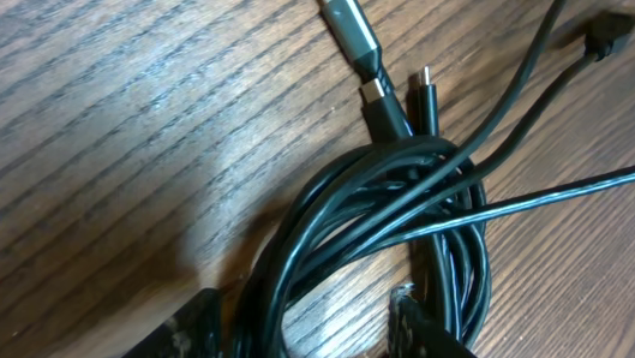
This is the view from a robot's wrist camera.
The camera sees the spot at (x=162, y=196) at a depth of 4.4 in.
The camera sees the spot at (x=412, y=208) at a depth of 4.7 in.
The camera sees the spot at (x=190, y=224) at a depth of 4.5 in.
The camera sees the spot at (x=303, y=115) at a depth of 5.1 in.
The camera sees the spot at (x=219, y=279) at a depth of 4.7 in.
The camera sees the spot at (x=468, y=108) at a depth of 6.2 in.
